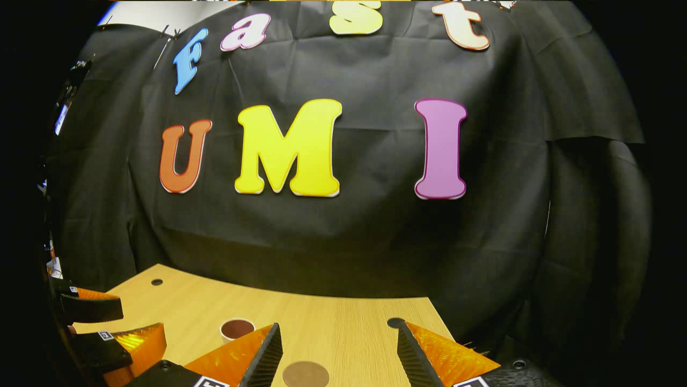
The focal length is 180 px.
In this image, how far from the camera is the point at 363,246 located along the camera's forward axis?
435mm

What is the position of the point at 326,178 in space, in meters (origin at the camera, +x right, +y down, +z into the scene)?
(-0.028, -0.085, 0.402)

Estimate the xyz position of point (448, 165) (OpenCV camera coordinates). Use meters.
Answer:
(0.260, -0.119, 0.348)

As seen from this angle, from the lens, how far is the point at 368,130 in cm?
37.0

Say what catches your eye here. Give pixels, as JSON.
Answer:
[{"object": "coaster", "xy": [306, 374]}]

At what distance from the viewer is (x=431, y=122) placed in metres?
0.33

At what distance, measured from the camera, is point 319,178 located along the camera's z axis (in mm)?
403

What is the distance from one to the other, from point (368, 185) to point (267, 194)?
254 millimetres

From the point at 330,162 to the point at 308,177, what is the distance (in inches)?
2.52

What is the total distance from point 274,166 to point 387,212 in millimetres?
302

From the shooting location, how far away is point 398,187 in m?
0.39

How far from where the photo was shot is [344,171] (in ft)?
1.30

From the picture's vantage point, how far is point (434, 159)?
1.159 feet

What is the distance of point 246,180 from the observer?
41.6 cm

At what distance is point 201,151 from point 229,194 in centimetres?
20.1
